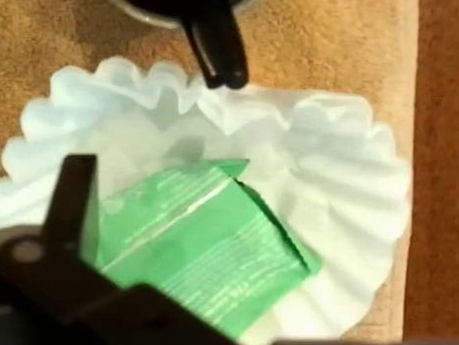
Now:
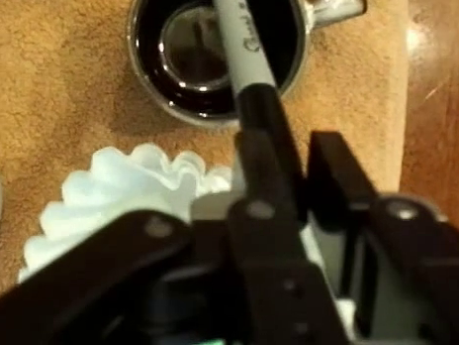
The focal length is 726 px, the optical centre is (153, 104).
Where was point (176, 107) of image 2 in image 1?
[141, 9]
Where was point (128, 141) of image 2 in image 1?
[96, 53]
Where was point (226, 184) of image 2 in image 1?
[212, 95]
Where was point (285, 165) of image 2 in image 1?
moved
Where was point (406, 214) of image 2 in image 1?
on the gripper
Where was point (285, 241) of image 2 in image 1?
on the gripper
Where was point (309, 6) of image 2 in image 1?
out of view
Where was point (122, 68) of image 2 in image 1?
out of view
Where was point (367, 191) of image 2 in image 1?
on the gripper
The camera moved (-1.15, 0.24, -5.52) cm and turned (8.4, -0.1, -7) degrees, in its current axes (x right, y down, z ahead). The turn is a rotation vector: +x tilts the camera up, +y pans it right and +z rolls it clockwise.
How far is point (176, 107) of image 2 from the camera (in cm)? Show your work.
Match in image 1: (141, 9)
Lens distortion: small
Corrected for the turn = (141, 9) rotated by (-8.4, 0.1, 7) degrees = (147, 115)
Shift in x = 147 - 176 = -29 px
Pixels from centre = 147 - 153 = -6 px
Depth = (focal length * move right - pixels from centre * move ahead) / shift = (726 * (-1.15) - (-6) * (-5.52)) / (-29) = (-834.9 - 33.12) / (-29) = -868.02 / (-29) = 29.9 cm
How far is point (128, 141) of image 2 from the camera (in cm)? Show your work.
Match in image 1: (96, 53)
Lens distortion: small
Corrected for the turn = (96, 53) rotated by (-8.4, 0.1, 7) degrees = (97, 153)
Shift in x = 97 - 128 = -31 px
Pixels from centre = 97 - 153 = -56 px
Depth = (focal length * move right - pixels from centre * move ahead) / shift = (726 * (-1.15) - (-56) * (-5.52)) / (-31) = (-834.9 - 309.12) / (-31) = -1144.02 / (-31) = 36.9 cm
